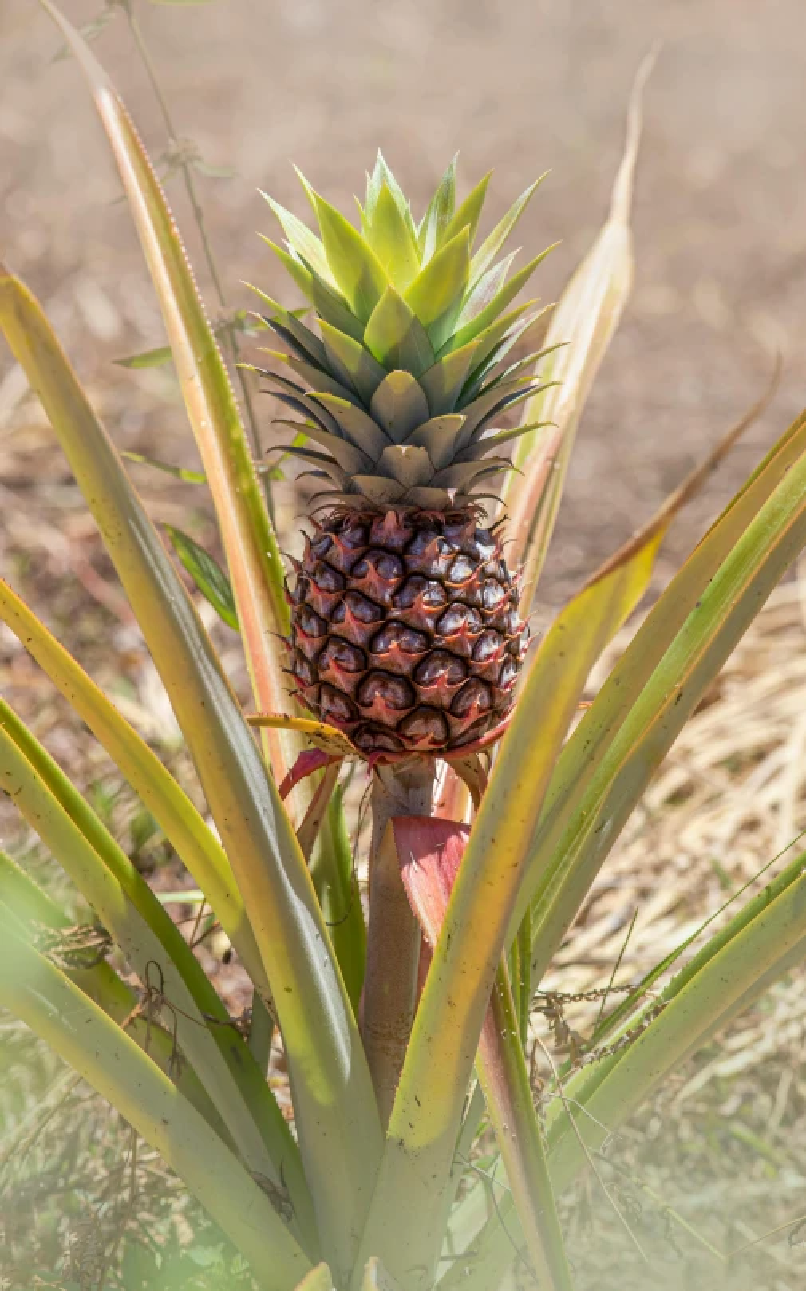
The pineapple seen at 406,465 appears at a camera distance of 0.609 m.
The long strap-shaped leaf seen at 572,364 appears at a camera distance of 0.772 m.
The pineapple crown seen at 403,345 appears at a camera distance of 0.601 m.
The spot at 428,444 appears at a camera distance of 0.613 m.
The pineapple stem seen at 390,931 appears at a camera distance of 0.637 m.
